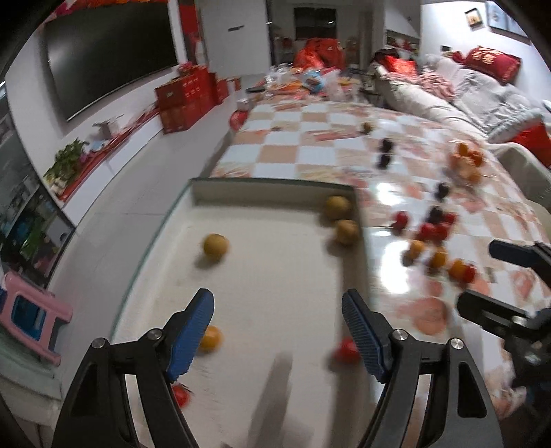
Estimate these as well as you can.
(1) From the camera, how far is the point at x=361, y=173 in centimeters? Number only.
Solution: 29.5
(2) What's the length of the vector from the point at x=283, y=64 to the point at x=305, y=312 in centimeters? Number only.
Solution: 144.9
(3) Please tell me the depth of the point at x=283, y=64 as seen from the camera. In centimeters, please. Number only.
Solution: 103.9
(4) Verify: the point at x=305, y=312 has smaller depth from the camera than the point at x=268, y=255. Reply YES or NO.
Solution: YES.
(5) What's the range from the camera to the point at x=180, y=334 in centimeters? Number only.
Solution: 7.3
